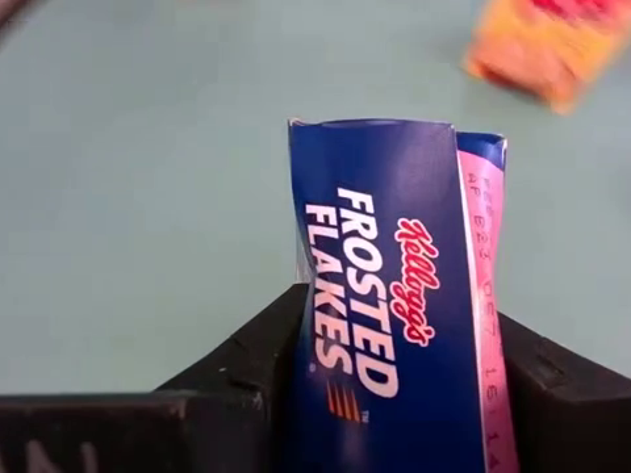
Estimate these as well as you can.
### How far is the point at [312, 142] from me, looking through this camera?
A) 134 mm B) 73 mm C) 246 mm
B

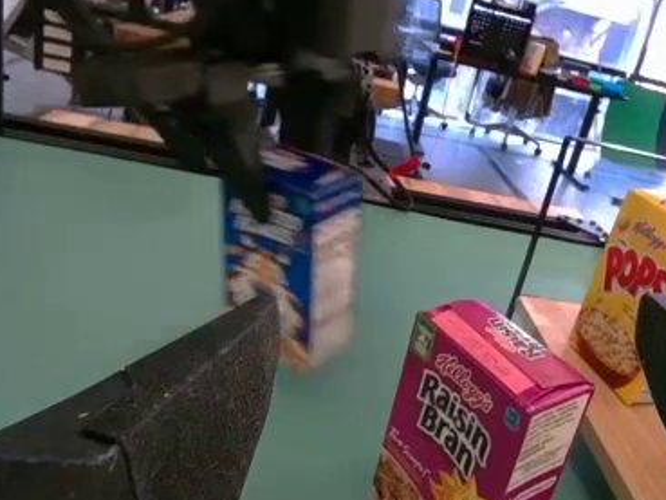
### How far is the point at [434, 85] from me, looking through this camera?
A) 6223 mm B) 18937 mm C) 3568 mm D) 10856 mm
C

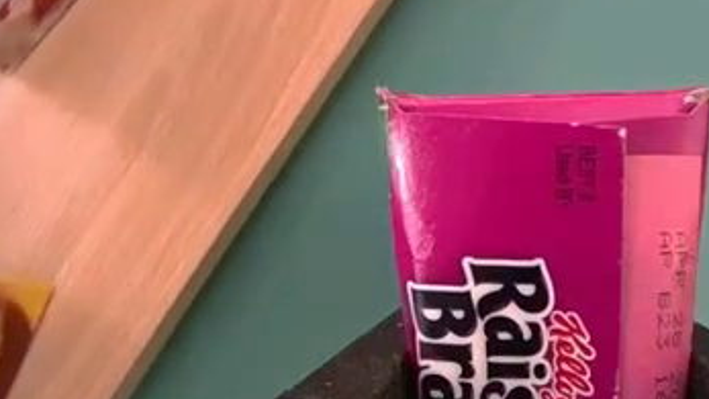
### How far is the point at [432, 228] from me, looking through this camera?
A) 79 mm B) 152 mm
A

